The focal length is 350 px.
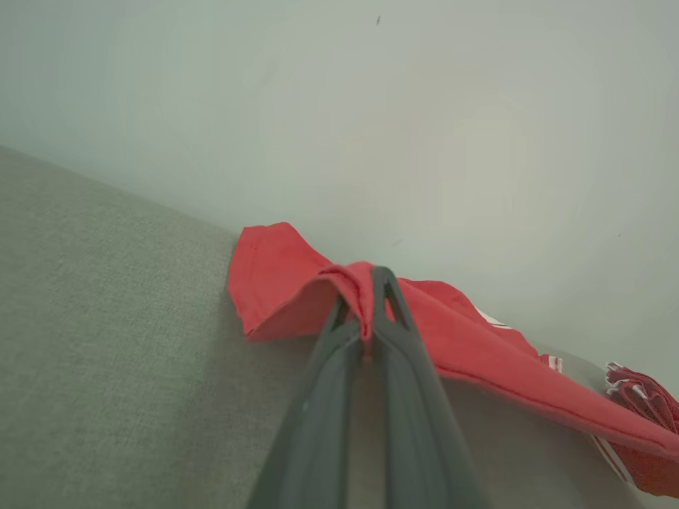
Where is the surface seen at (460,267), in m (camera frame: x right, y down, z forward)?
(0.214, 0.023, 0.599)

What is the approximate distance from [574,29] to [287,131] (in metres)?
0.389

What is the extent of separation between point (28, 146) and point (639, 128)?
84.6cm

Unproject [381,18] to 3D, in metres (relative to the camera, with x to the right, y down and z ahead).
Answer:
(0.048, -0.271, 0.381)

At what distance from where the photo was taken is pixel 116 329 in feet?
0.661

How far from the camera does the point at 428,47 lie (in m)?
0.401

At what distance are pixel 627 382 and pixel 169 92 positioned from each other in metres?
0.705

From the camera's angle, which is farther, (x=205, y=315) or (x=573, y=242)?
(x=573, y=242)

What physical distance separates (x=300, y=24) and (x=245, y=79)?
8.8 centimetres

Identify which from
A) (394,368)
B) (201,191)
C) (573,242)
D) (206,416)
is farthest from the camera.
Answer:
(573,242)

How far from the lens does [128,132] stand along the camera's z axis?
426 mm

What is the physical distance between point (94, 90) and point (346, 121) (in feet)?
0.963

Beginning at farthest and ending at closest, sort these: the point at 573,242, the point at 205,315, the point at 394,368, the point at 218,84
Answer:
the point at 573,242, the point at 218,84, the point at 205,315, the point at 394,368

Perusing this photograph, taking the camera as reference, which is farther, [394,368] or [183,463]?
[183,463]

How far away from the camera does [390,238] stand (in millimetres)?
550

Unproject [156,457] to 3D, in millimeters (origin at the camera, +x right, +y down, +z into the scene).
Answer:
(-83, 92, 162)

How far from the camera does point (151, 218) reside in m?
0.304

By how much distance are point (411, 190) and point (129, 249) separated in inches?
14.56

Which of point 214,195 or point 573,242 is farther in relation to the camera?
point 573,242

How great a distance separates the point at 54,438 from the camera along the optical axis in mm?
150

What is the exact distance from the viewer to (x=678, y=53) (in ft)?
1.405

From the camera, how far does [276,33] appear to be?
38.2 cm

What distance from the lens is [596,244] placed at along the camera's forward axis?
608 millimetres
